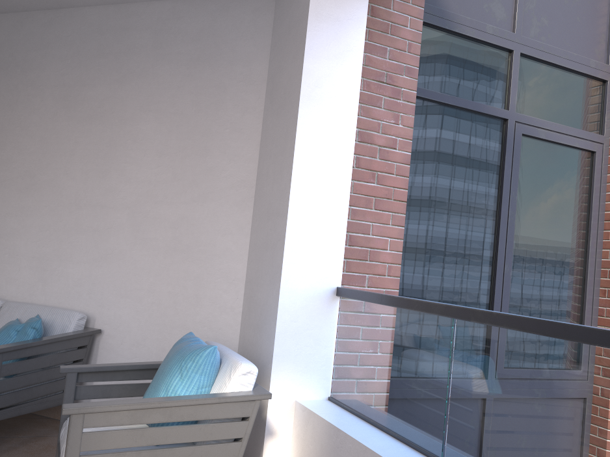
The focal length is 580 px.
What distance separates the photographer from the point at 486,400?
2.01 metres

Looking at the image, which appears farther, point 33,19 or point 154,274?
point 33,19

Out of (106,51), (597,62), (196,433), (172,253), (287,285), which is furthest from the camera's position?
(597,62)

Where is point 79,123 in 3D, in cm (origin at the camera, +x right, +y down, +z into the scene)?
(-160, -74, 411)

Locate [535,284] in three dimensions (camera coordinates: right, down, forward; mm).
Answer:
(1643, 399, 4082)

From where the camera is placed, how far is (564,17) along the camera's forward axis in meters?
4.25

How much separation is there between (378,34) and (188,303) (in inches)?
78.2

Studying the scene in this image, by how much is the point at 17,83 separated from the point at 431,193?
3.16m

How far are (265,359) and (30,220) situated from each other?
7.31 ft

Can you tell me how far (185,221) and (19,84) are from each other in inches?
72.3

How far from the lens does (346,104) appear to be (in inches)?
124

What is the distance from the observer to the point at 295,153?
3025mm

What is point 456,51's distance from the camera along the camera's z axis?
151 inches

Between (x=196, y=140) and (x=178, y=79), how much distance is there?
1.48ft

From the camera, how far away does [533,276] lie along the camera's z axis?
13.4 ft

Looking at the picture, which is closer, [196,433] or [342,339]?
[196,433]

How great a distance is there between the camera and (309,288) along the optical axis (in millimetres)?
3041

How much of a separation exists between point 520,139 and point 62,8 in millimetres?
3457

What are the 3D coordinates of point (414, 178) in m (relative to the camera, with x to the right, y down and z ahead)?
(0.70, -0.32, 3.69)

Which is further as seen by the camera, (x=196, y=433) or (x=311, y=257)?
(x=311, y=257)

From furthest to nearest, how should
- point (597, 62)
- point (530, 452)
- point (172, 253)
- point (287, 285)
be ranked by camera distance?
point (597, 62), point (172, 253), point (287, 285), point (530, 452)

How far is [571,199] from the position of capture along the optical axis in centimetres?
424

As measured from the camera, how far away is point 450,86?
3818 mm
